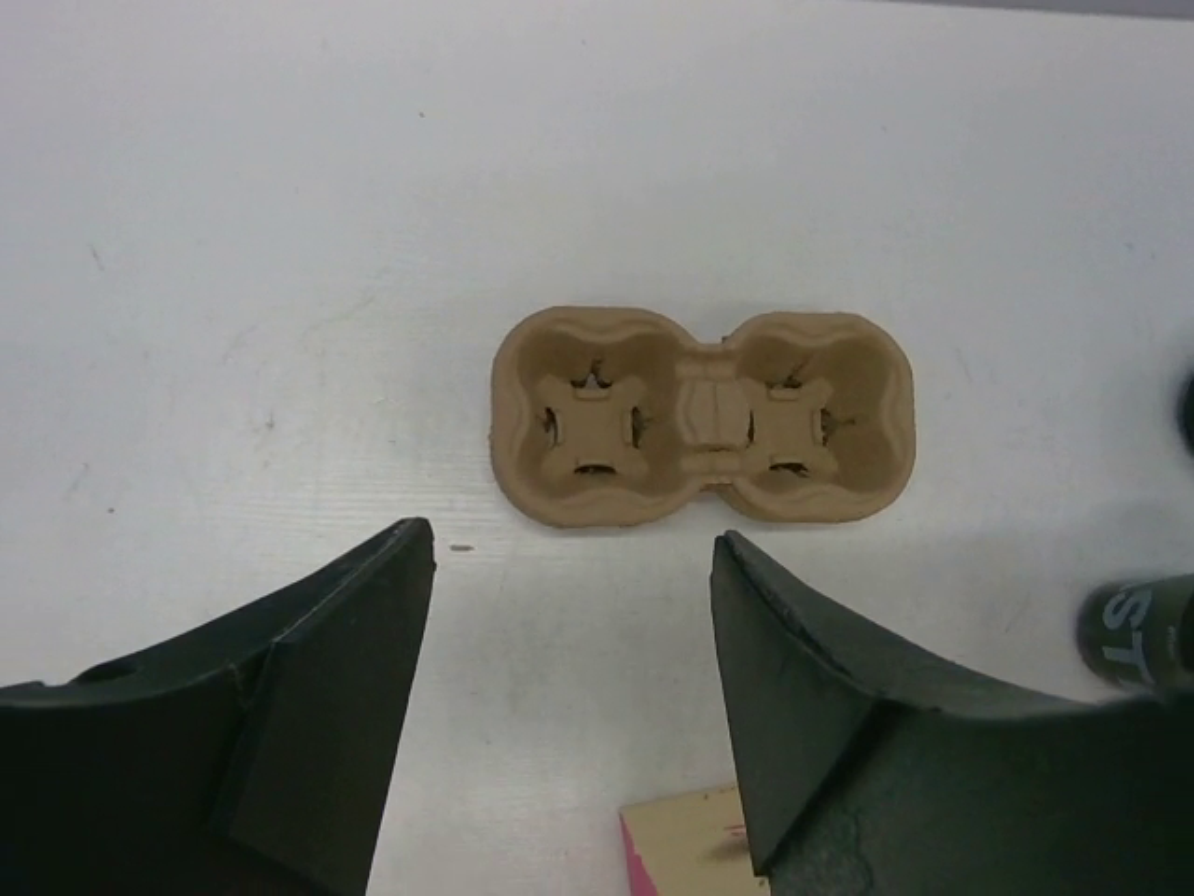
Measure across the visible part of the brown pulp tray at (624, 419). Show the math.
Actual size ~ 21.3 cm
Opposite edges: (493, 417), (911, 417)
Size in the image = 911 - 493 = 418 px
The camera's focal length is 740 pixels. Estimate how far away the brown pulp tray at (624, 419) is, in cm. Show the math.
Depth = focal length * actual size / size in the image = 740 * 21.3 / 418 = 37.7 cm
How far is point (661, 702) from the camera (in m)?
0.405
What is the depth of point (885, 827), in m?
0.059
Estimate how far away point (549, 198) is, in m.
0.438
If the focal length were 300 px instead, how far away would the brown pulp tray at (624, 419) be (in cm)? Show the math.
Depth = focal length * actual size / size in the image = 300 * 21.3 / 418 = 15.3 cm
